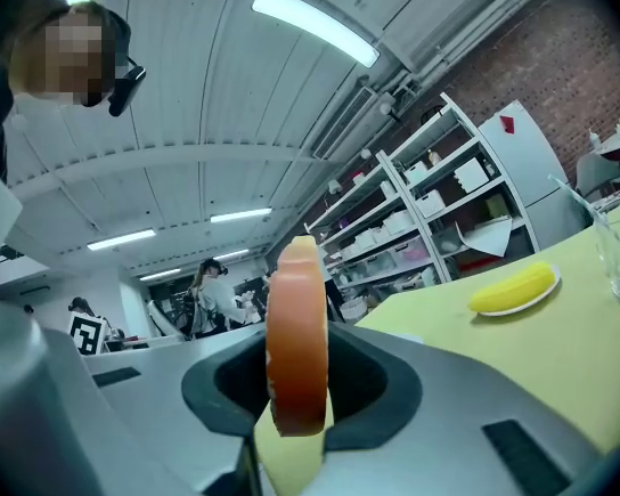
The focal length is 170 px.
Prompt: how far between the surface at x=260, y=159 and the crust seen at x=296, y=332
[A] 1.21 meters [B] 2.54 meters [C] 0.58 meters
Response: B

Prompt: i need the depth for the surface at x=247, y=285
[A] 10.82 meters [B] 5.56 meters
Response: B

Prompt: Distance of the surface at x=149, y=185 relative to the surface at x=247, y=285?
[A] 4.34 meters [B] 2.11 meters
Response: A

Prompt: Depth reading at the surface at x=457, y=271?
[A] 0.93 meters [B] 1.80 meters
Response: B

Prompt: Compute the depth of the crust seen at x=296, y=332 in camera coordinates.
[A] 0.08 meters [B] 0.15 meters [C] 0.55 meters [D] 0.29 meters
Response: A

